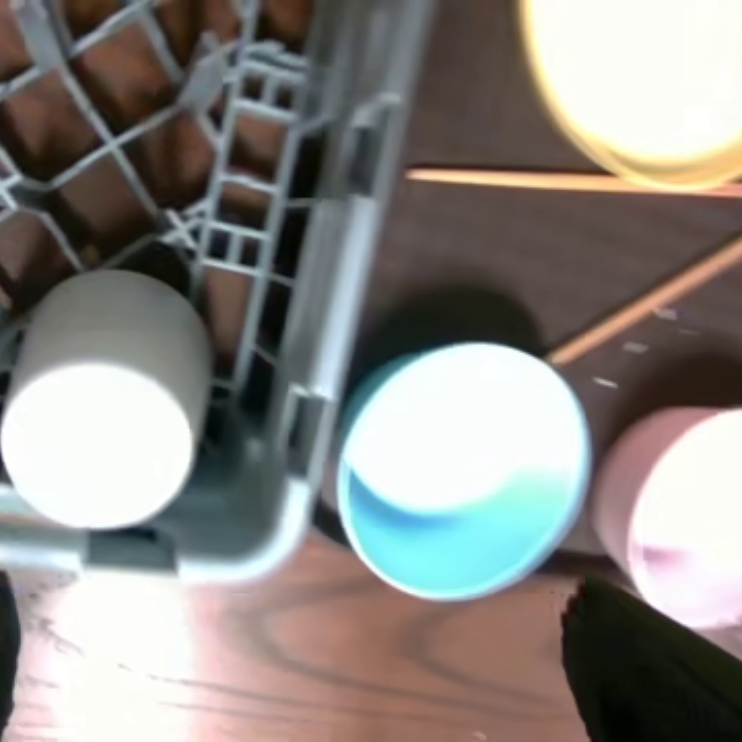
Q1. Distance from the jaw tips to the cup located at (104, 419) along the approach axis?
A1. Around 10.0 cm.

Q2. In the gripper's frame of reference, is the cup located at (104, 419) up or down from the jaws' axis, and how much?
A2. Down by 2.7 cm.

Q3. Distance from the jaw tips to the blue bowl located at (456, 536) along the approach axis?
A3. Around 19.8 cm.

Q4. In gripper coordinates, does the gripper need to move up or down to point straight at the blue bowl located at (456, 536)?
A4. Down.

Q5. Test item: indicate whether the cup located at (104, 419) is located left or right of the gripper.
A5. Left.

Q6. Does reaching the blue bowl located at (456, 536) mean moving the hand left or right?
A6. Right.

